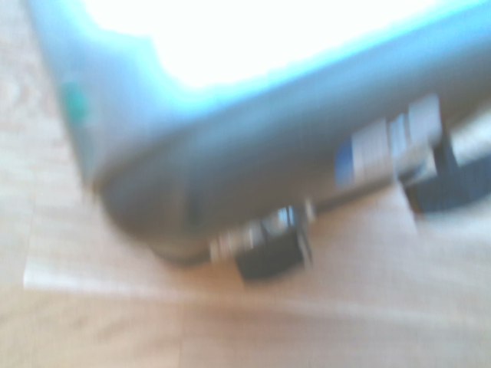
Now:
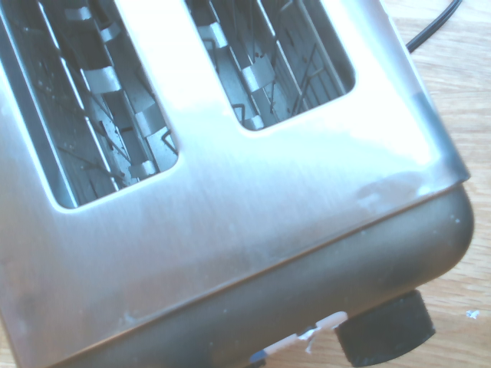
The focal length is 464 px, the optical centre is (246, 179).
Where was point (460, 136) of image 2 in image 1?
out of view
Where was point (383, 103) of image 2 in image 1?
out of view
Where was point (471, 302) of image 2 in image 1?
out of view
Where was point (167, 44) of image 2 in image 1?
out of view
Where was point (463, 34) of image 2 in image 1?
out of view
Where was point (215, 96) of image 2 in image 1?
out of view
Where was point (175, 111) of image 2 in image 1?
out of view
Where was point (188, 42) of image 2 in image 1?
out of view
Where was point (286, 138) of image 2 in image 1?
out of view
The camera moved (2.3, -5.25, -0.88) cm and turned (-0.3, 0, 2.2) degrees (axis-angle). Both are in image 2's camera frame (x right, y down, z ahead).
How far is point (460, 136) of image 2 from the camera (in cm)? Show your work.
In image 1: out of view, so can't triangulate
Depth ~ 31.7 cm
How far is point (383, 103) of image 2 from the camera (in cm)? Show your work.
In image 1: out of view, so can't triangulate
Depth ~ 13.6 cm
